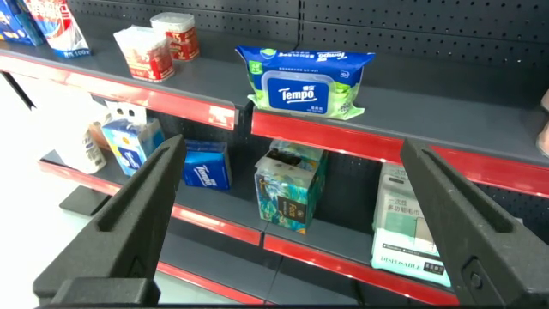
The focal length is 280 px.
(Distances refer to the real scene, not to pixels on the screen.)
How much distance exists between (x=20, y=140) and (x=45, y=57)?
1.03 m

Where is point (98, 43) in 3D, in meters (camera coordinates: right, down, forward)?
(-0.429, -0.280, 0.685)

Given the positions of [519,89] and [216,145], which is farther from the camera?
[216,145]

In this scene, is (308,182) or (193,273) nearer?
(308,182)

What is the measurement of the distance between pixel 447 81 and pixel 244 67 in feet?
1.30

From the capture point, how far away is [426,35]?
58.0cm

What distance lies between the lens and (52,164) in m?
0.92

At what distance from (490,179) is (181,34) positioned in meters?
0.59

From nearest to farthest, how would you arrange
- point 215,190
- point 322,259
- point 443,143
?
point 443,143 → point 322,259 → point 215,190

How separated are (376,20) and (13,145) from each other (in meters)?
1.64

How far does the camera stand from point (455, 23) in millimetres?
552

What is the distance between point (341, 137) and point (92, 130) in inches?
30.82

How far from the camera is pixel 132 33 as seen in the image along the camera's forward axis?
51.8 cm

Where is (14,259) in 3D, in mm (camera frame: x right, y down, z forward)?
(-1052, 407, 1142)

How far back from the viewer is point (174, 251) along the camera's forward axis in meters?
1.04

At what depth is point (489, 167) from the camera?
39.9cm

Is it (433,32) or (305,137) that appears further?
(433,32)

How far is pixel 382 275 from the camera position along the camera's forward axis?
66.2cm

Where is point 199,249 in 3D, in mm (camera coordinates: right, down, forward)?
(-279, 336, 1049)

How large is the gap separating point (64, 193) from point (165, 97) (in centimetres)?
120.9

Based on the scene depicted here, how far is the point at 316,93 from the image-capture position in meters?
0.43

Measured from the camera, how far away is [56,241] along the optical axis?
3.989 ft

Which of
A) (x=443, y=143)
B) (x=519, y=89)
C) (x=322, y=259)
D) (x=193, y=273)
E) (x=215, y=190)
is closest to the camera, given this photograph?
(x=443, y=143)
